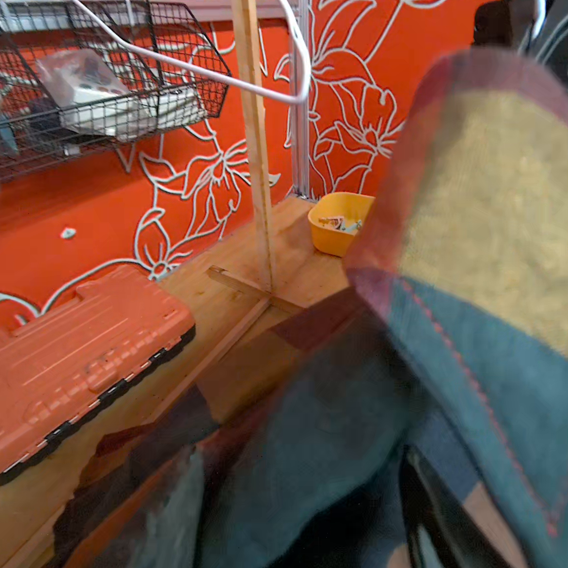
- Where does the orange case at (23, 386) sit, left or right, with respect to the gripper?
[A] left [B] right
- A
- Along the direction of approach, how far does the orange case at (23, 386) lie ahead of the tips?
[A] 46.6 cm [B] 22.6 cm
- B
